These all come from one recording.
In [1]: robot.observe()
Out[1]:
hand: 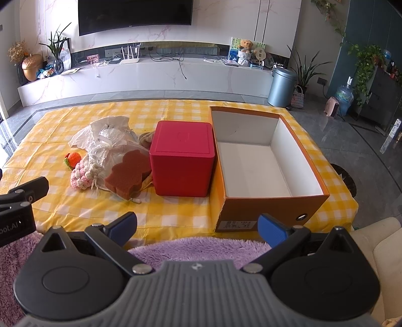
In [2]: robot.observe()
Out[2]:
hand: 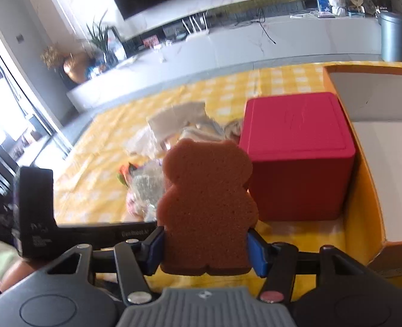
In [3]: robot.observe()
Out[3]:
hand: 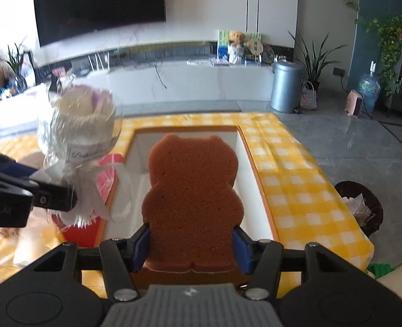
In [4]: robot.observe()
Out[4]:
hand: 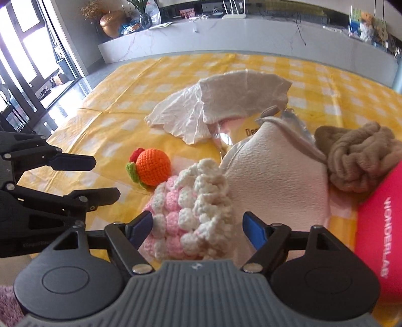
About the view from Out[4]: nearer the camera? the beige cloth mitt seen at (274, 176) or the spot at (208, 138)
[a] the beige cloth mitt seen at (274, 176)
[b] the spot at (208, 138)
[a] the beige cloth mitt seen at (274, 176)
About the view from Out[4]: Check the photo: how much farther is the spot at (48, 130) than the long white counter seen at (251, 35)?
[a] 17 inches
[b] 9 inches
[a] 17 inches
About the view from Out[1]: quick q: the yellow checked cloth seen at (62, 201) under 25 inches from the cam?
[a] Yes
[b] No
[a] Yes
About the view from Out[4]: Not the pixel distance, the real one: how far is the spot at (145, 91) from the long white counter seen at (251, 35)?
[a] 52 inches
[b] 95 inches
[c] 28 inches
[a] 52 inches
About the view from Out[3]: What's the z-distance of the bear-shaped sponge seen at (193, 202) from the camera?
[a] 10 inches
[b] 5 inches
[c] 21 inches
[b] 5 inches
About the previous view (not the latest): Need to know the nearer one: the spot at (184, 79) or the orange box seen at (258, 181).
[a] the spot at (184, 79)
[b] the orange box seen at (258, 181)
[b] the orange box seen at (258, 181)
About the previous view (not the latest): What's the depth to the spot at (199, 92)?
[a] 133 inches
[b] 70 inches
[b] 70 inches
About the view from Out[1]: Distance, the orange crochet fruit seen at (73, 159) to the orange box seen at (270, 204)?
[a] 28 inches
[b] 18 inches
[b] 18 inches
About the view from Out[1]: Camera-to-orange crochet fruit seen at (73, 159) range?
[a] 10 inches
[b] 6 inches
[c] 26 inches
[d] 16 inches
[d] 16 inches
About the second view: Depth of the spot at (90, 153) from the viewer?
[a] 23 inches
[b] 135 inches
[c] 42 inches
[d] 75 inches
[a] 23 inches
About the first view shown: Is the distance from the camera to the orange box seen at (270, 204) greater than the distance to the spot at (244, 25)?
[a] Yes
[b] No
[b] No
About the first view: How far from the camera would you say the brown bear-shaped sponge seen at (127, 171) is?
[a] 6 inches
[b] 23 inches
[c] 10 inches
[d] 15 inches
[d] 15 inches
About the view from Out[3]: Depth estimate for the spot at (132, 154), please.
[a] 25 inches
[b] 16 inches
[b] 16 inches
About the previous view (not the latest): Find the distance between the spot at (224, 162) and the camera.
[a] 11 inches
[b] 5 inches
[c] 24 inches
[b] 5 inches
